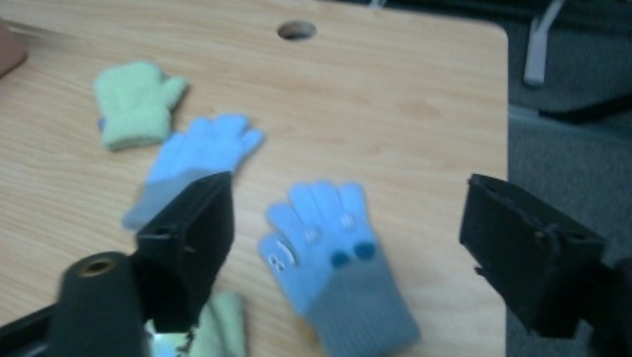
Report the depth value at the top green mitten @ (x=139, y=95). Roughly 12.2 in
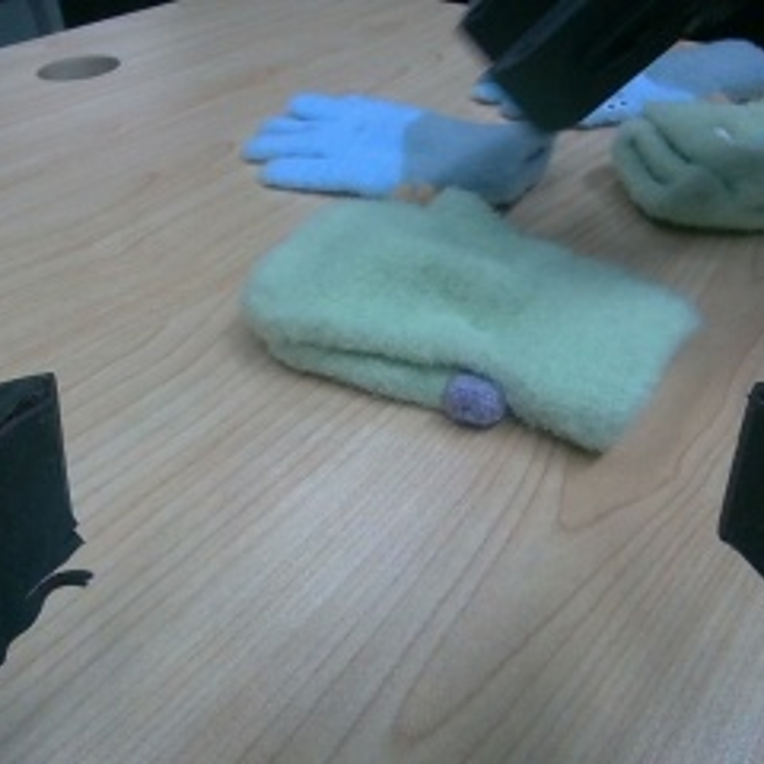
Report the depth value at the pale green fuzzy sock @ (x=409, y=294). Roughly 7.4 in
